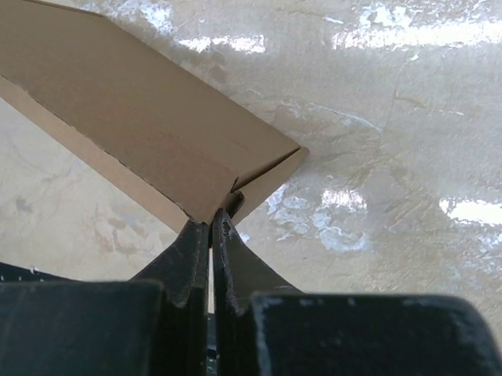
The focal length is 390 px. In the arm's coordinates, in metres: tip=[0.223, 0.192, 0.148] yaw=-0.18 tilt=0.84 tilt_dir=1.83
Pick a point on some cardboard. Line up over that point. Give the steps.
Cardboard: at (188, 153)
Spot straight below the gripper: (295, 175)
Error right in the picture ≈ -0.014 m
Error up in the picture ≈ 0.025 m
Picture right, in the arm's axes = (cos(yaw), sin(yaw)) = (cos(-0.18), sin(-0.18)) = (0.984, -0.179)
Picture up, in the arm's axes = (-sin(yaw), cos(yaw)) = (0.179, 0.984)
Move = error right * picture right + error up * picture up = -0.014 * (0.984, -0.179) + 0.025 * (0.179, 0.984) = (-0.009, 0.027) m
Goal = tip + move = (0.223, 0.192) + (-0.009, 0.027) = (0.214, 0.219) m
Distance to move = sqrt((-0.009)^2 + 0.027^2) = 0.028 m
Lined up already (within 0.02 m)? 0.028 >= 0.02, so no
